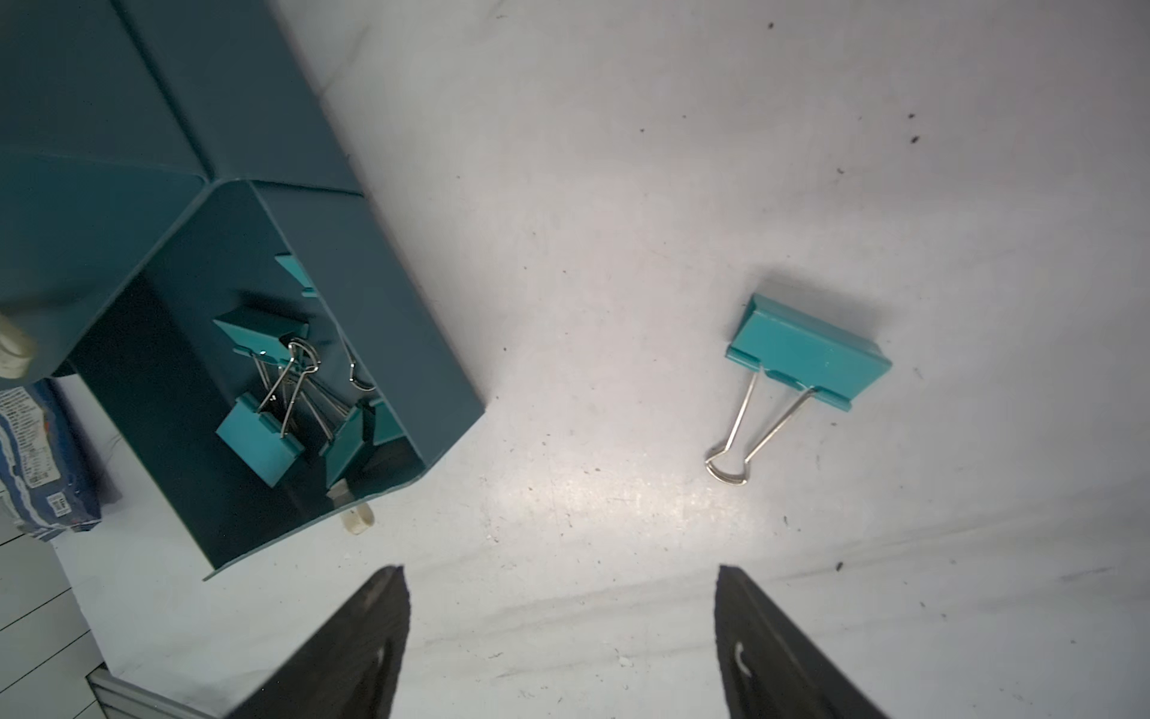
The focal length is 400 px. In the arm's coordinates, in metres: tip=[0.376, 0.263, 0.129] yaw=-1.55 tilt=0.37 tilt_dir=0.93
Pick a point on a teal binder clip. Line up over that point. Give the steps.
Teal binder clip: at (788, 346)
Going straight down, the gripper lands at: (631, 415)
Error right in the image ≈ 0.062 m
Error up in the image ≈ 0.040 m
Image right, in the arm's axes = (cos(yaw), sin(yaw)) = (cos(-1.55), sin(-1.55)) = (0.021, -1.000)
Image up, in the arm's axes = (-sin(yaw), cos(yaw)) = (1.000, 0.021)
Move = error right × image right + error up × image up = 0.062 × (0.021, -1.000) + 0.040 × (1.000, 0.021) = (0.041, -0.061) m
Goal = tip + move = (0.376, 0.263) + (0.041, -0.061) = (0.417, 0.202) m
Distance to move = √(0.041² + (-0.061)²) = 0.073 m
Lined up to begin with (within 0.02 m)? 0.073 ≥ 0.02, so no
